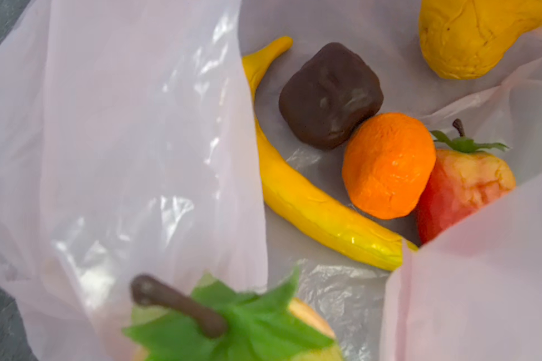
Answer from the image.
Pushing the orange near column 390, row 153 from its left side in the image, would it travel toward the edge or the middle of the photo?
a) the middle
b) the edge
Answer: b)
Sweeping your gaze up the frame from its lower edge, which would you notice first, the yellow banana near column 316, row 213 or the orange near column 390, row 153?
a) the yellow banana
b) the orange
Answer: a)
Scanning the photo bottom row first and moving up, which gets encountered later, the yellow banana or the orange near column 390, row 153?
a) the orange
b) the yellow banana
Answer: a)
